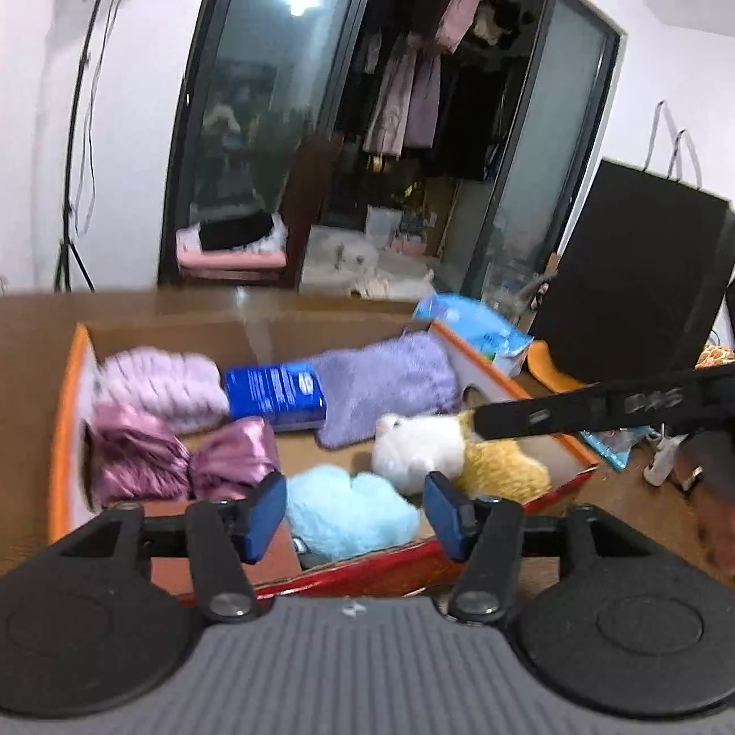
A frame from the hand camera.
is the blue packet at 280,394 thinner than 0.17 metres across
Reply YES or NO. YES
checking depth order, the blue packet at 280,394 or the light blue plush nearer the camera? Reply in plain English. Looking at the blue packet at 280,394 and the light blue plush, the camera sits closer to the light blue plush.
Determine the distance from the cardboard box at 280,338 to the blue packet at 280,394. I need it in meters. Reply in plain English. The real-world distance between the cardboard box at 280,338 and the blue packet at 280,394 is approximately 0.056 metres.
